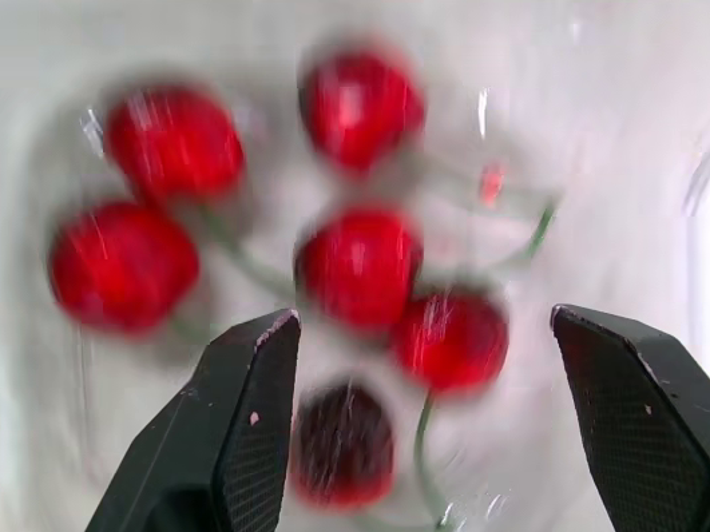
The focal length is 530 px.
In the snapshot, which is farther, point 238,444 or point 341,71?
point 341,71

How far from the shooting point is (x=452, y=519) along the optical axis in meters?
0.14

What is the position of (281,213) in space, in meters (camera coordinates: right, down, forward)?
(-0.019, -0.014, 0.138)

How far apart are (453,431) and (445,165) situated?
7.3 centimetres

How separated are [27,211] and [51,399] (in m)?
0.04

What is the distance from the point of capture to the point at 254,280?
0.14m

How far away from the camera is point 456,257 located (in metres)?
0.14

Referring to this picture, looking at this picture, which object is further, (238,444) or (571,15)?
(571,15)

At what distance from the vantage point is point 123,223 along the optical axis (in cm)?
11.6

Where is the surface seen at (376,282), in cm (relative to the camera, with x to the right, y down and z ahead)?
(0.5, 0.4, 12.7)

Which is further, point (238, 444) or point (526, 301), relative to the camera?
point (526, 301)

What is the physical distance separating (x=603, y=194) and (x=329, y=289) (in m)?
0.09

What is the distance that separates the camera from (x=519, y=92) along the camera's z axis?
0.475ft

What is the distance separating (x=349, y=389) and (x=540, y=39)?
0.364 feet

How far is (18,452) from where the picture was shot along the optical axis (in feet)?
0.42

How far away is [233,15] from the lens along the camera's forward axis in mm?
133

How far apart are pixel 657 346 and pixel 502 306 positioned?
0.07 meters

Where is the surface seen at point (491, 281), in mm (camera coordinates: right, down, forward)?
(38, 4, 144)

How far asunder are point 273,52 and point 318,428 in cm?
9.4

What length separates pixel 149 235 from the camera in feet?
0.39

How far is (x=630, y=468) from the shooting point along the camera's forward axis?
73 mm
